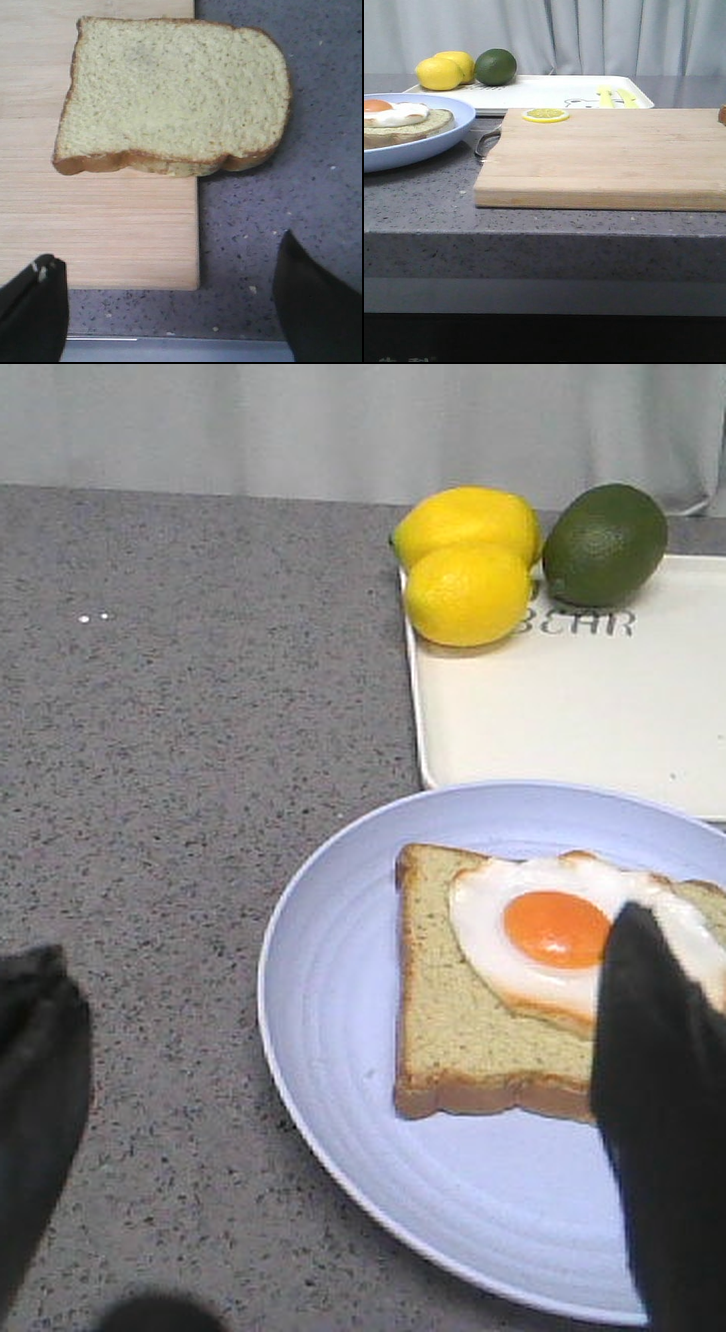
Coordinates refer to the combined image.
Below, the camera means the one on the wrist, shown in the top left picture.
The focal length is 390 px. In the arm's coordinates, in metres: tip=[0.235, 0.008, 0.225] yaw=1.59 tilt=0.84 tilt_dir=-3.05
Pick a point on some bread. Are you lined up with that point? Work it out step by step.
Bread: pixel (175, 97)
Where the gripper would land if it went straight down: (187, 323)
Error right in the picture ≈ 0.000 m
Error up in the picture ≈ 0.128 m
Picture right, in the arm's axes = (cos(yaw), sin(yaw)) = (cos(1.59), sin(1.59)) = (-0.019, 1.000)
Picture up, in the arm's axes = (-sin(yaw), cos(yaw)) = (-1.000, -0.019)
Move = error right × picture right + error up × picture up = 0.000 × (-0.019, 1.000) + 0.128 × (-1.000, -0.019) = (-0.128, -0.002) m
Goal = tip + move = (0.235, 0.008) + (-0.128, -0.002) = (0.107, 0.006) m
Length of the move = √((-0.128)² + (-0.002)²) = 0.128 m
Lined up (within 0.02 m)? 0.128 ≥ 0.02, so no
